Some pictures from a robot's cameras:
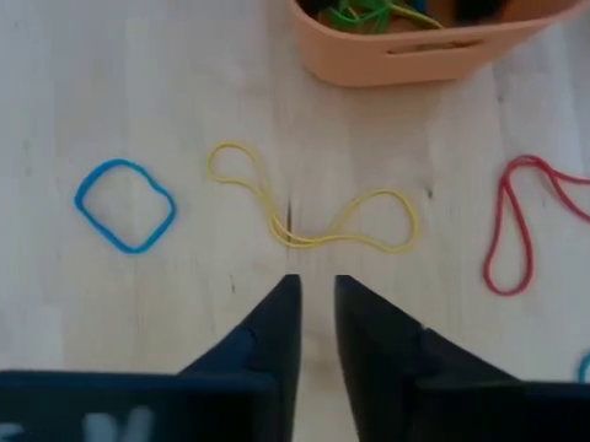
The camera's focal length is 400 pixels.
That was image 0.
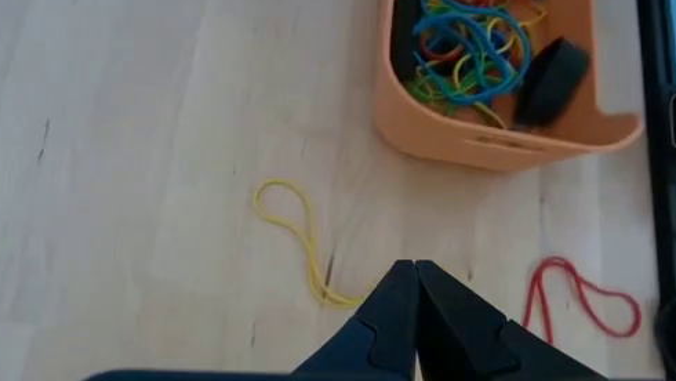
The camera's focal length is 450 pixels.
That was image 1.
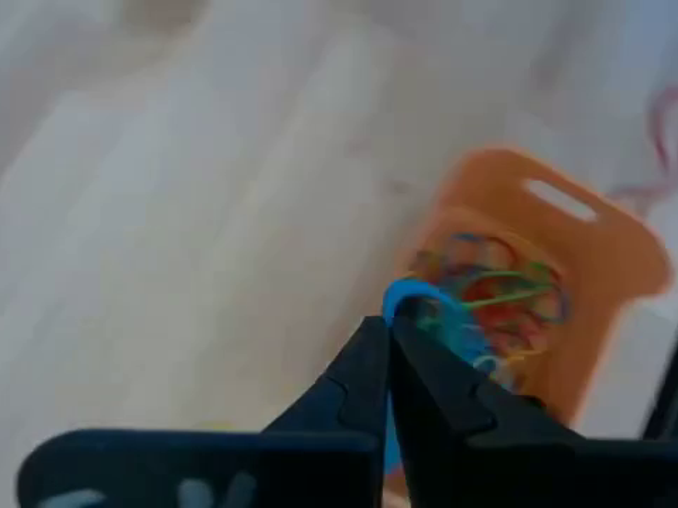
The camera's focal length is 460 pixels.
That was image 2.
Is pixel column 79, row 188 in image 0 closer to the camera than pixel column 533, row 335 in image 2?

Yep.

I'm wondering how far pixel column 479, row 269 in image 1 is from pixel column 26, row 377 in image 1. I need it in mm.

247 mm.

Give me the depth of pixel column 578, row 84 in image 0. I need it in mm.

260 mm.

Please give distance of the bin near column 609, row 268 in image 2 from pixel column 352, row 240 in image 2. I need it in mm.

165 mm.

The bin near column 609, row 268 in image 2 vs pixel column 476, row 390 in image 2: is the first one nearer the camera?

Nope.

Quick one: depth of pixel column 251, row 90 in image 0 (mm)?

252 mm.

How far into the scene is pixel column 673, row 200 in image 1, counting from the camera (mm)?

304 mm.

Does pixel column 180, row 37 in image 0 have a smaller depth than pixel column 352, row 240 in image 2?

Yep.

